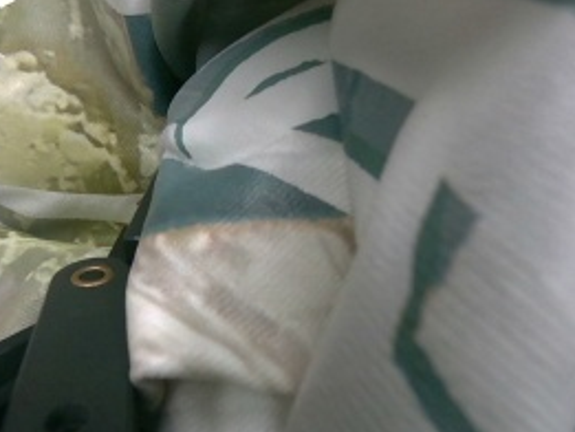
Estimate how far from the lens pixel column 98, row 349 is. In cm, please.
about 6.5 cm
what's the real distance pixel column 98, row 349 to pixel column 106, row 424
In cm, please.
about 1.4 cm
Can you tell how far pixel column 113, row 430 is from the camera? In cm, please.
about 5.3 cm
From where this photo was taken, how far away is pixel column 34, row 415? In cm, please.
about 5.3 cm
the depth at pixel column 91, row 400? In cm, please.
about 5.6 cm
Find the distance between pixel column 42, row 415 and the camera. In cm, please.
about 5.3 cm
